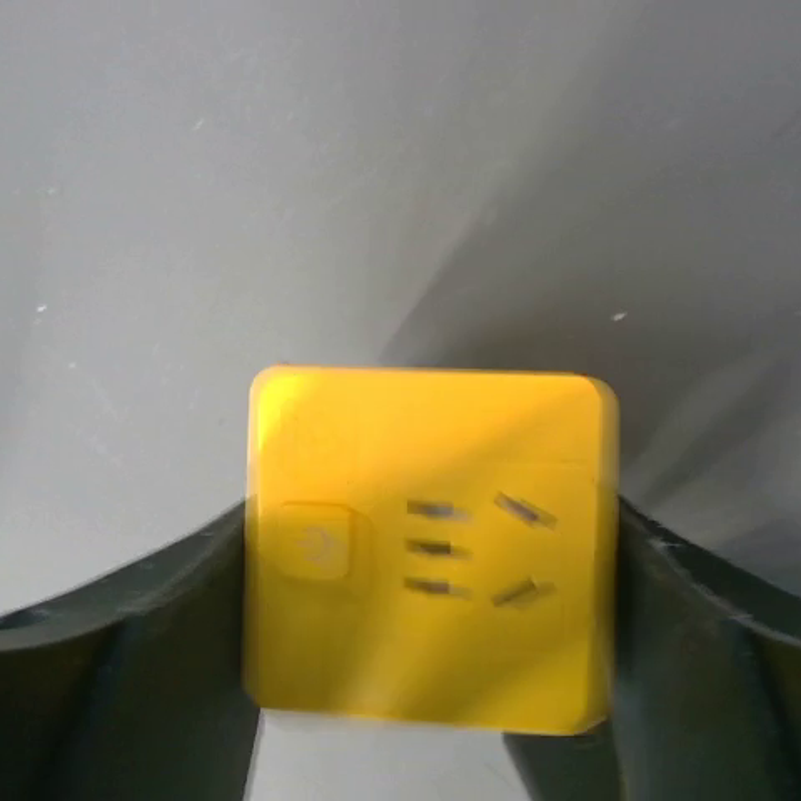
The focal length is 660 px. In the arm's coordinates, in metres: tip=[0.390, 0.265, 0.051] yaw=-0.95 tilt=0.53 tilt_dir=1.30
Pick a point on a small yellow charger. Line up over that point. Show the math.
Small yellow charger: at (433, 508)
Spot straight below the gripper: (437, 494)
Offset right in the picture ≈ 0.013 m
Offset up in the picture ≈ 0.025 m, ignoring height (the point only appears below the landing spot because of the viewpoint)
Picture right, in the arm's axes = (cos(yaw), sin(yaw)) = (cos(-0.95), sin(-0.95)) = (0.582, -0.813)
Picture up, in the arm's axes = (-sin(yaw), cos(yaw)) = (0.813, 0.582)
Move = offset right × picture right + offset up × picture up = 0.013 × (0.582, -0.813) + 0.025 × (0.813, 0.582) = (0.028, 0.004) m
New position = tip + move = (0.390, 0.265) + (0.028, 0.004) = (0.418, 0.269) m
Length of the move = √(0.028² + 0.004²) = 0.028 m
Lined up to begin with (within 0.02 m)? 0.028 ≥ 0.02, so no
